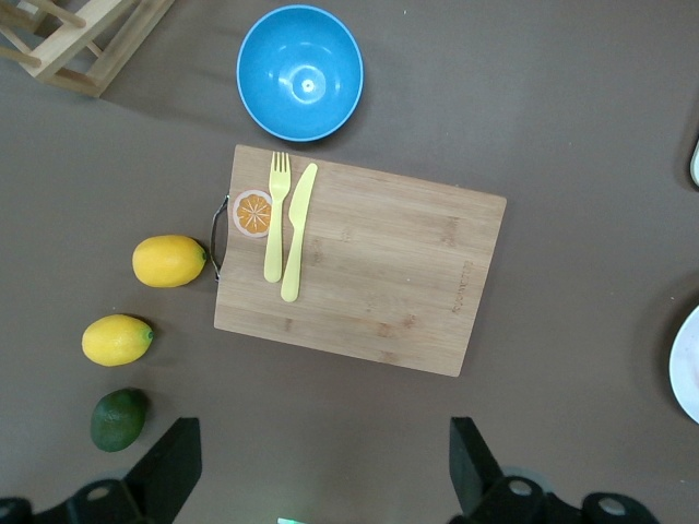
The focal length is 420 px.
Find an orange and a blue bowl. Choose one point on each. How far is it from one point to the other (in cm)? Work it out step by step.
Orange: pixel (253, 202), depth ~ 51.1 cm
Blue bowl: pixel (299, 57), depth ~ 47.5 cm
Gap in the image plane ~ 17.0 cm
Depth gap = 51.1 - 47.5 = 3.6 cm
Straight-line distance = sqrt(gap in the image plane**2 + depth gap**2) = sqrt(17.0**2 + 3.6**2) = 17.4 cm
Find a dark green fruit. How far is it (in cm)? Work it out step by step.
Location: (117, 423)
Edge pixels: (119, 390), (119, 450)
Span in the image = 450 - 390 = 60 px
Real span ~ 7.6 cm
Distance = focal length * real span / span in the image = 420 * 7.6 / 60 = 53.2 cm
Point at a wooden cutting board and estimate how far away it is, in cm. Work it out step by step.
Location: (399, 246)
Edge pixels: (229, 236), (483, 288)
Span in the image = sqrt((483 - 229)**2 + (288 - 236)**2) = 259 px
Real span ~ 32.2 cm
Distance = focal length * real span / span in the image = 420 * 32.2 / 259 = 52.2 cm
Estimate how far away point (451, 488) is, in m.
0.60
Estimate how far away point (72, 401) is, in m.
0.60
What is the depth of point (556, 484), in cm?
59.3
